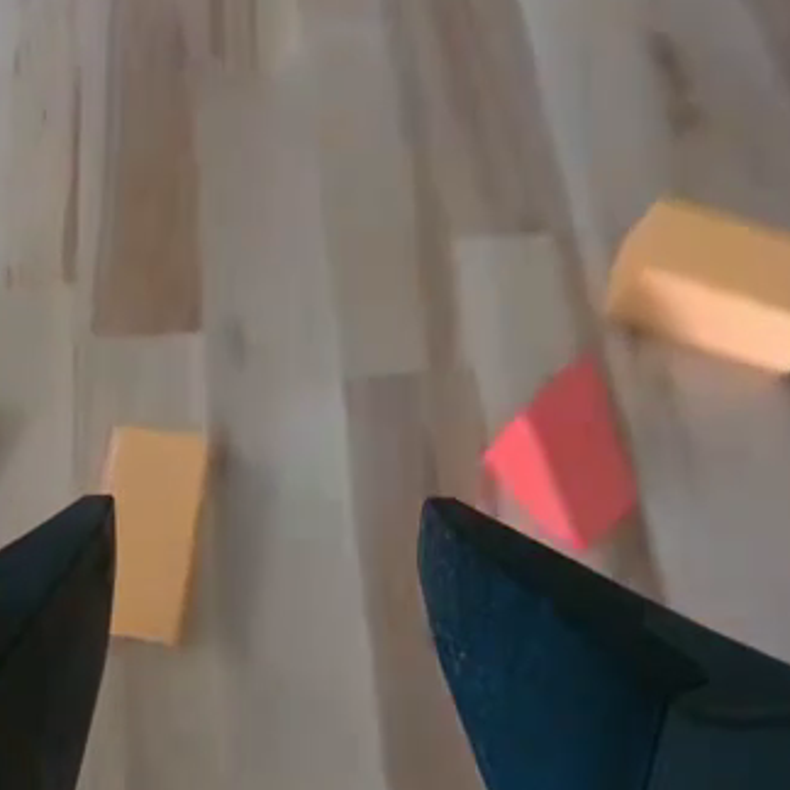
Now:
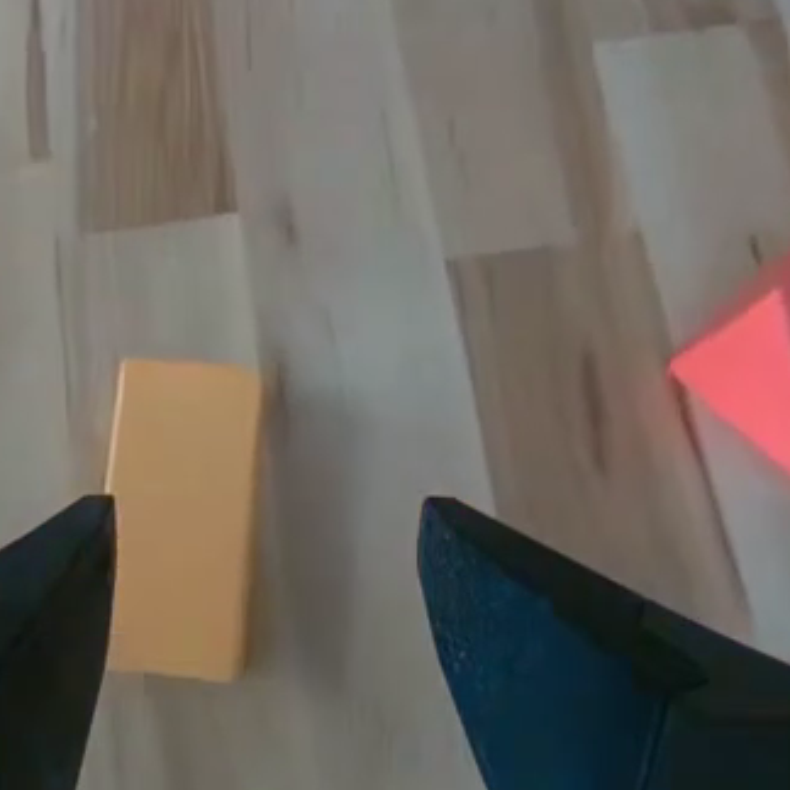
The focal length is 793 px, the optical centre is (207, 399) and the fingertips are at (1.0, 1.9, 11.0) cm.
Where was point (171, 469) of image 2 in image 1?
[144, 501]
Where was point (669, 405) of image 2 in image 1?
[480, 485]
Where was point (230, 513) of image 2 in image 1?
[180, 531]
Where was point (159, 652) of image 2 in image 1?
[127, 620]
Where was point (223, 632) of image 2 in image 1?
[169, 610]
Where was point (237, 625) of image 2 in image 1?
[179, 606]
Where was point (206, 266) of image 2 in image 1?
[178, 367]
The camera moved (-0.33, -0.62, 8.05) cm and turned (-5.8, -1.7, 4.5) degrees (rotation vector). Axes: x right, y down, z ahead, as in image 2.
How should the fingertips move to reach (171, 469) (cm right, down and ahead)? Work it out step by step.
Match in image 1: (144, 501)
Lens distortion: small
With the camera's turn undone = (144, 501) rotated by (5.8, 1.7, -4.5) degrees = (173, 424)
Parallax in y = 424 - 469 = -45 px
Pixels from centre = 424 - 399 = 25 px
Depth = (focal length × move down - pixels from centre × move ahead) / parallax = (793 × (-0.62) - 25 × 8.05) / (-45) = (-491.66 - 201.25) / (-45) = -692.91 / (-45) = 15.4 cm
Right of the camera = (x - centre x) × depth / focal length = (171 - 207) × 15.4 / 793 = -0.7 cm
Down from the camera = (y - centre y) × depth / focal length = (469 - 399) × 15.4 / 793 = 1.4 cm
Offset = (right, down, depth) - fingertips = (-0.7, 1.4, 15.4) - (1.0, 1.9, 11.0) = (-1.7, -0.5, 4.4) cm
Between the fingers? no
